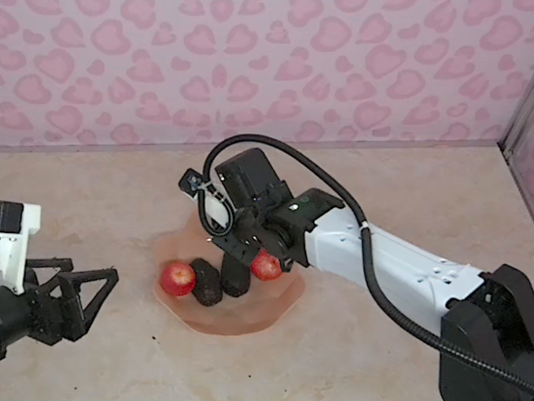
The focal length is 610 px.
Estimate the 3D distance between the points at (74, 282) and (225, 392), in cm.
40.7
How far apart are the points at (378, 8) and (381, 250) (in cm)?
59.1
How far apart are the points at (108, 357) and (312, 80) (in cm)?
62.3
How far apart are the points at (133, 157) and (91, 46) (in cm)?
24.7
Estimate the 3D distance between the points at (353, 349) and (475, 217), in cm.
38.3
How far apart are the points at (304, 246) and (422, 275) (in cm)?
13.8
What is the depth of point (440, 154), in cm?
122.5
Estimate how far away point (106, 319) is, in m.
0.997
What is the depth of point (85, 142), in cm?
126.3
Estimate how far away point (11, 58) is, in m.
1.105
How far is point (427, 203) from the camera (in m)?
1.151
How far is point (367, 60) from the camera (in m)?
1.122
